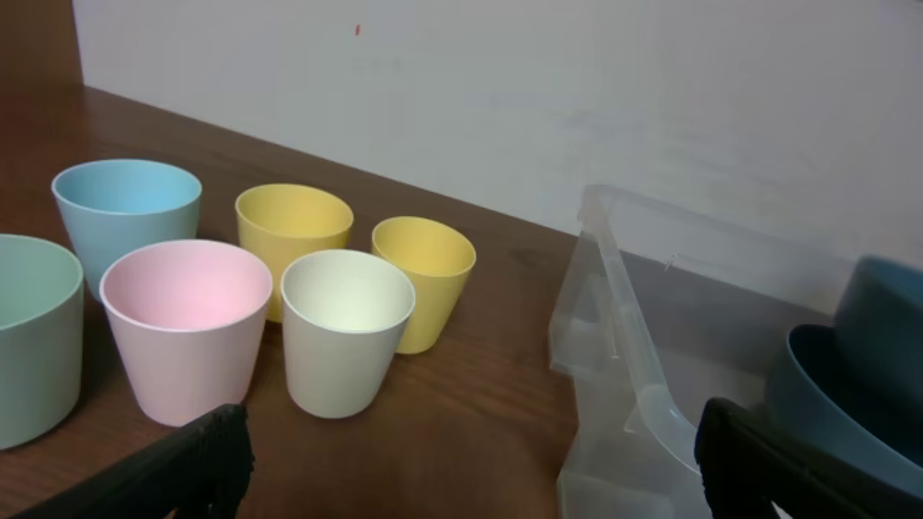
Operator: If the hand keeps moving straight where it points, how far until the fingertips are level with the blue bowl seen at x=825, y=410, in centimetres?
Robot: 15.9 centimetres
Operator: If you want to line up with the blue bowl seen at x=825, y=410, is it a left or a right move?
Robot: right
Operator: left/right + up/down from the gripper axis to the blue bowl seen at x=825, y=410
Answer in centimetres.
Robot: 23.7 centimetres to the right / 14.9 centimetres down
